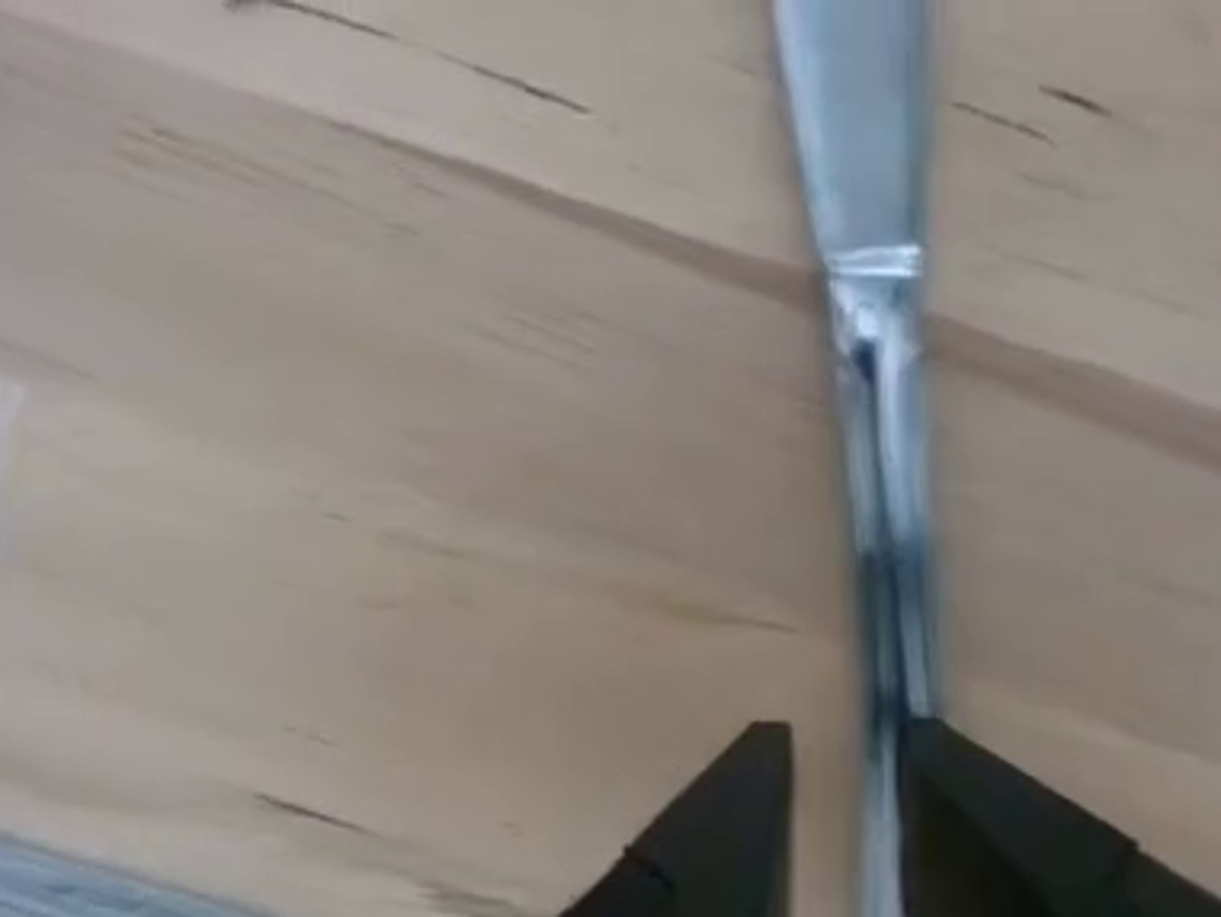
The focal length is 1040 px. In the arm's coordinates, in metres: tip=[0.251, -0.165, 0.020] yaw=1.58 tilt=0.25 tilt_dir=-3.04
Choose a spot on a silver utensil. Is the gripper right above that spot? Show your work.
Silver utensil: pixel (876, 482)
Spot straight below the gripper: (819, 699)
Error right in the picture ≈ 0.006 m
Error up in the picture ≈ 0.028 m
Picture right, in the arm's axes = (cos(yaw), sin(yaw)) = (cos(1.58), sin(1.58)) = (-0.009, 1.000)
Picture up, in the arm's axes = (-sin(yaw), cos(yaw)) = (-1.000, -0.009)
Move = error right · picture right + error up · picture up = 0.006 · (-0.009, 1.000) + 0.028 · (-1.000, -0.009) = (-0.028, 0.006) m
Target = tip + move = (0.251, -0.165) + (-0.028, 0.006) = (0.223, -0.159) m
Distance to move = √((-0.028)² + 0.006²) = 0.029 m
Lined up (within 0.02 m)? 0.029 ≥ 0.02, so no
